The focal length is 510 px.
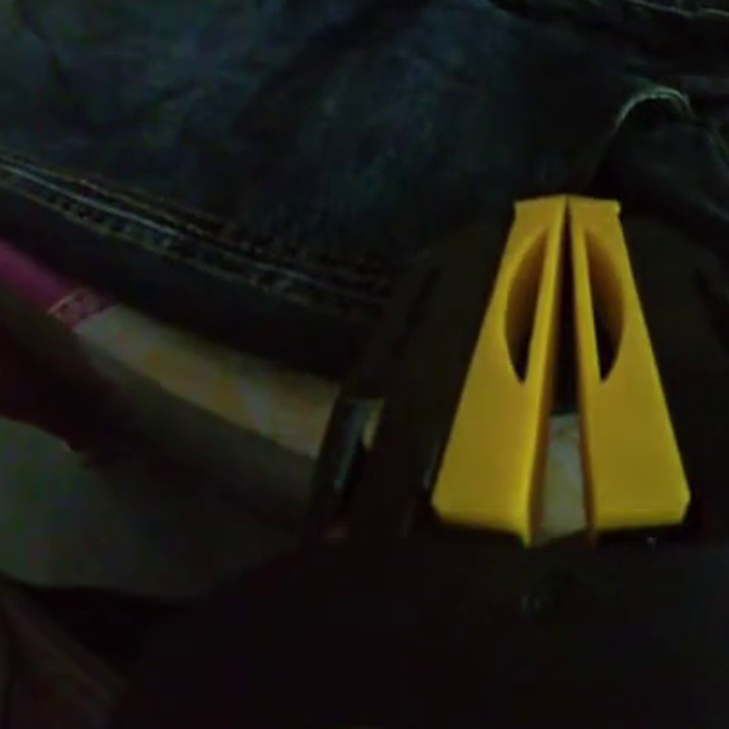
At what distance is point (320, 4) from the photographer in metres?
0.292

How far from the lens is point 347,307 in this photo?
20.8 cm

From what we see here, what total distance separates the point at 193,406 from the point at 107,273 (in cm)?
7.6

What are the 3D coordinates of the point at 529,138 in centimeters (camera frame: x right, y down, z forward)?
(7.5, -10.7, 22.2)

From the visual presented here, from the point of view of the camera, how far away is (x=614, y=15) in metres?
0.239

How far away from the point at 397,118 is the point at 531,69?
0.083m

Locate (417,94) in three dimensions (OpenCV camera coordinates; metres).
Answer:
(0.021, -0.137, 0.244)

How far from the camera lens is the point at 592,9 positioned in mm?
245

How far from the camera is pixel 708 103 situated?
18.9 cm

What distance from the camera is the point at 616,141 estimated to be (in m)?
0.198

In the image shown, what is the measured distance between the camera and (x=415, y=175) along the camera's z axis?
0.741 ft

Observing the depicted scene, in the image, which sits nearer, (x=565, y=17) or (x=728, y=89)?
(x=728, y=89)

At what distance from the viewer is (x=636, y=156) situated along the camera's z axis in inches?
7.45

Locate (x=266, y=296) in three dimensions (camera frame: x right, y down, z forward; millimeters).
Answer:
(-41, -26, 217)

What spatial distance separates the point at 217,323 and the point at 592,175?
0.567ft

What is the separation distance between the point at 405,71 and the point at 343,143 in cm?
6.1

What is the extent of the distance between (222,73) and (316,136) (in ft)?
0.291

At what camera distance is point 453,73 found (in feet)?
0.812

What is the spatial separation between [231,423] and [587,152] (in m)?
0.190
